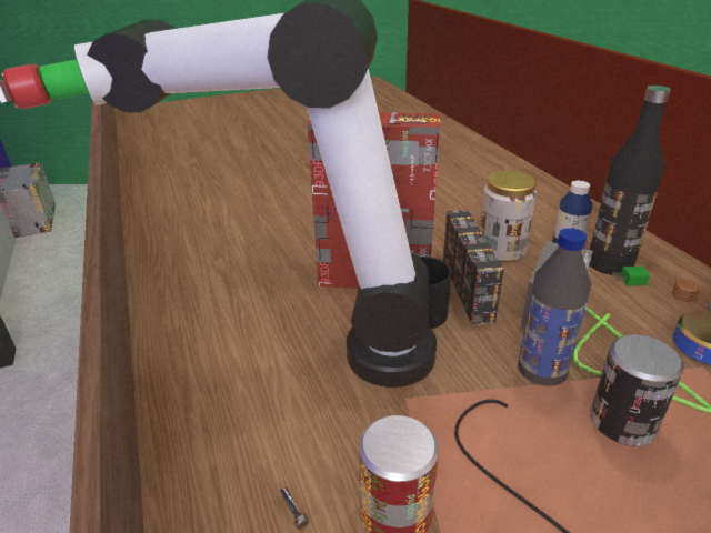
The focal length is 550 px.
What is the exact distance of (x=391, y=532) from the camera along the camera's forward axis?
1.707 ft

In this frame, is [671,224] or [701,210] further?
[671,224]

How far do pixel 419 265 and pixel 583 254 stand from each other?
284mm

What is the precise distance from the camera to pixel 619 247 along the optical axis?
0.891 meters

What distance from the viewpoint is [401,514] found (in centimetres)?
50.4

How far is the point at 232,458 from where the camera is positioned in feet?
2.057

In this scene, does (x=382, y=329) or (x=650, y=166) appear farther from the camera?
(x=650, y=166)

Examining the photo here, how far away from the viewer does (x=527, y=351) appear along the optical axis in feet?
2.308

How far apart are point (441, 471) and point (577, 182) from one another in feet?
1.939

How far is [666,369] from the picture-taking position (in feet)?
1.891

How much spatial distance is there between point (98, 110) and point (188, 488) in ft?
3.095

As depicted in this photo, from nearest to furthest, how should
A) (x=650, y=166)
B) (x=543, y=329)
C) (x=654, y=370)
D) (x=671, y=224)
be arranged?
(x=654, y=370)
(x=543, y=329)
(x=650, y=166)
(x=671, y=224)

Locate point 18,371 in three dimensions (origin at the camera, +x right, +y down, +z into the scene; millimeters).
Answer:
(-1228, 382, 1990)

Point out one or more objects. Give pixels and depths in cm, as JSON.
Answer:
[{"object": "cylinder", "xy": [686, 290], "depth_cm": 84.6}, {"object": "bottle", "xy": [556, 312], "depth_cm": 64.6}, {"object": "can", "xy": [636, 389], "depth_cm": 58.1}]

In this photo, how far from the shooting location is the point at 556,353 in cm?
67.8

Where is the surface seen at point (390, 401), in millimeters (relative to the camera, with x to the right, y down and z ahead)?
(45, 172, 695)

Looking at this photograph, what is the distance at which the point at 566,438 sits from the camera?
2.097 feet

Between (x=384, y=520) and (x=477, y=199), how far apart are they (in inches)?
31.42
